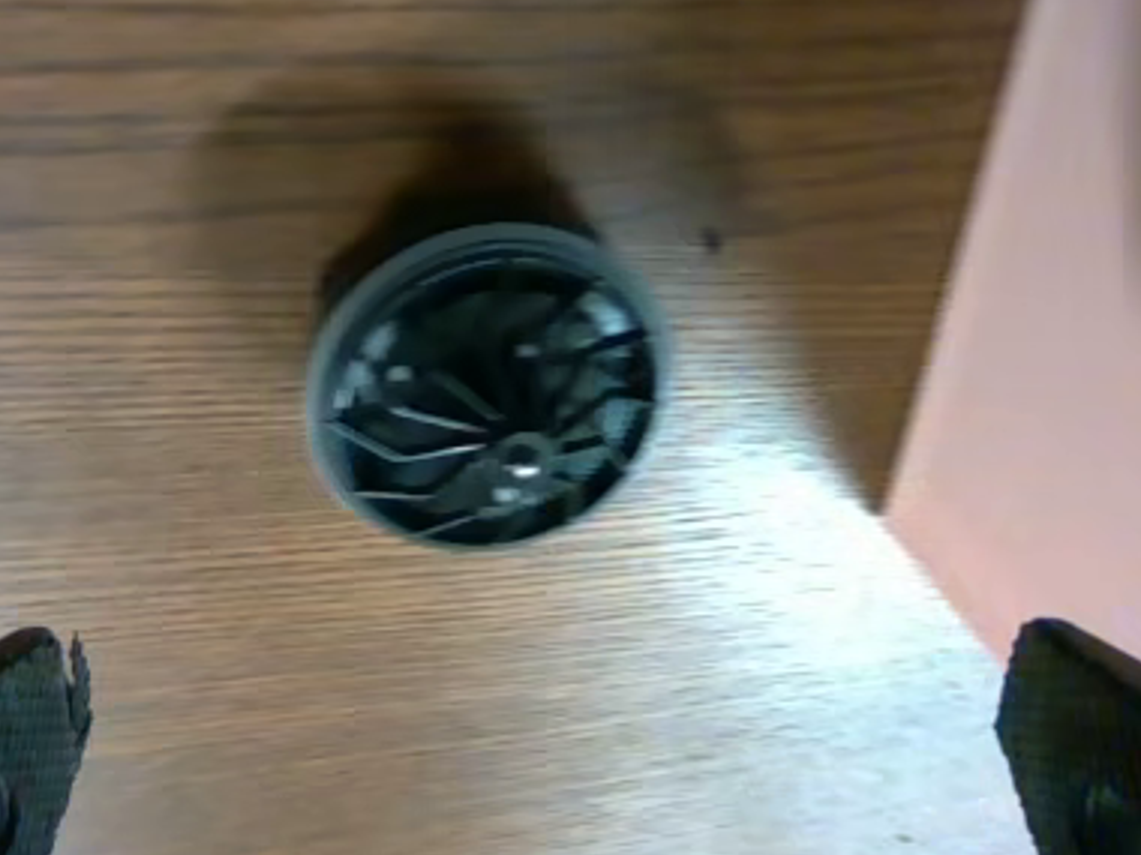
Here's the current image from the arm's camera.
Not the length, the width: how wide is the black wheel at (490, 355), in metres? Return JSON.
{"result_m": 0.051}

